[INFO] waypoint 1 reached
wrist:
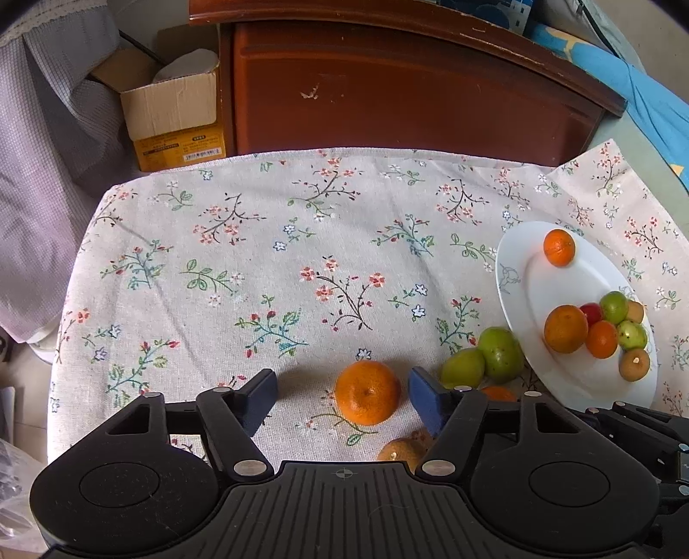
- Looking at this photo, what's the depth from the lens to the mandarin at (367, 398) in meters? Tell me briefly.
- 0.146 m, roughly.
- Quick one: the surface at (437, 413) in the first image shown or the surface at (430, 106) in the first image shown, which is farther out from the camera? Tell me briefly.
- the surface at (430, 106) in the first image shown
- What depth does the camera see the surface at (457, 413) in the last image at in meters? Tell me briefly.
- Approximately 0.088 m.
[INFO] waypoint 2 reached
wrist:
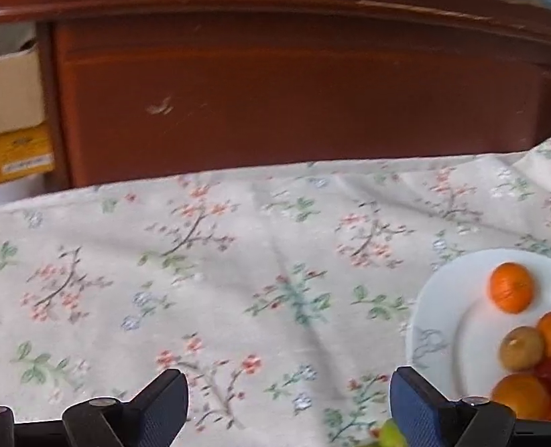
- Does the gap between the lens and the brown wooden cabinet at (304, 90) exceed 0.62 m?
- No.
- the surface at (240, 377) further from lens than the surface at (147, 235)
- No.
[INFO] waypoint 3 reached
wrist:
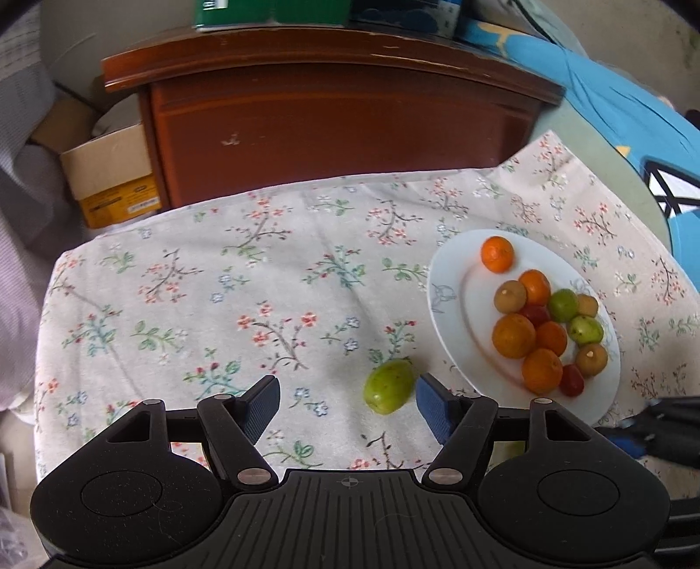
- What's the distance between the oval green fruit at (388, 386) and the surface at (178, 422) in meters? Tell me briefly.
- ~0.124 m
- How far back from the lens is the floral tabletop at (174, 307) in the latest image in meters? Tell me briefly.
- Roughly 0.217 m.
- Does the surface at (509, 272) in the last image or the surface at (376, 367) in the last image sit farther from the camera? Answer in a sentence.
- The surface at (509, 272) in the last image lies farther out.
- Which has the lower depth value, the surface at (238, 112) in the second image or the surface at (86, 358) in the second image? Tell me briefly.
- The surface at (86, 358) in the second image.
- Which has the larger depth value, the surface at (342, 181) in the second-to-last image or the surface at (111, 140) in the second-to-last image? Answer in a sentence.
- That's the surface at (342, 181) in the second-to-last image.
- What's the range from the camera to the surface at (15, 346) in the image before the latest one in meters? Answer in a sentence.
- It's about 0.246 m away.
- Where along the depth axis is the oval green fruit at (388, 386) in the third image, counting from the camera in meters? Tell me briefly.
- Estimated at 0.183 m.
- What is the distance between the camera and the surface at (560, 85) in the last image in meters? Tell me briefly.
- 0.280 m or so.
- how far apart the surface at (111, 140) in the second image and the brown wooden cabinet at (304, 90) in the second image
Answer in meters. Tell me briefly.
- Approximately 0.131 m.
